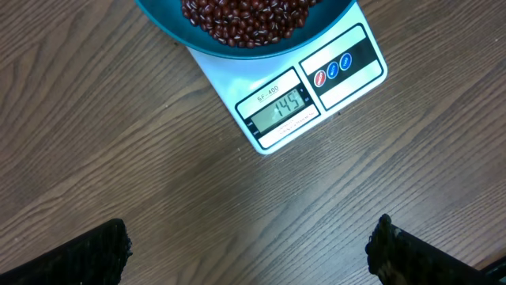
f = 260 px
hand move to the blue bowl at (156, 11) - left by 65 millimeters / up by 76 millimeters / forward by 123 millimeters
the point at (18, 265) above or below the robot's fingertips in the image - below
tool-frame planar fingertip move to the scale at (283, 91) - right by 29 millimeters / up by 8 millimeters
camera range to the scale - 248 millimeters
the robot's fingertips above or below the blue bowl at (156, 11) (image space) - below
